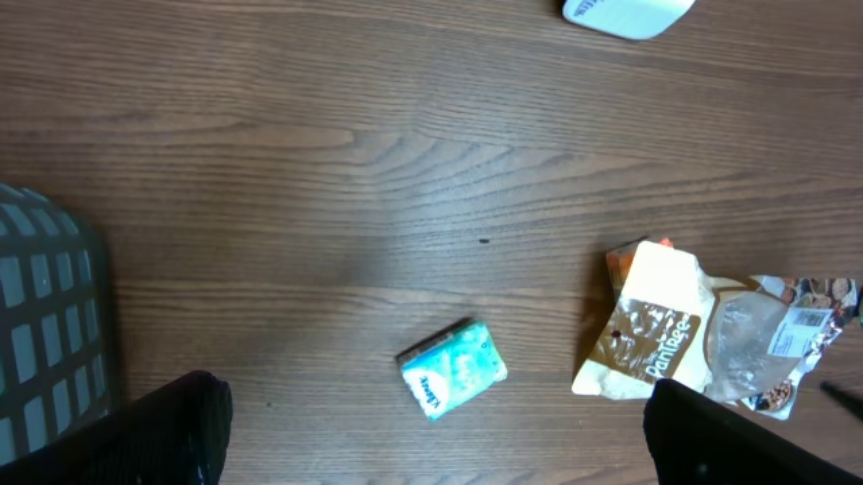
Q1. Straight-line distance, gripper fingertips to the grey gridded bin seen at x=58, y=357, in inches? Just the number.
A1. 9.6

Q2. left/right distance from the fingertips to the teal packet seen at x=453, y=365
I need it in inches. Just the number. Positive means right.
A2. 0.6

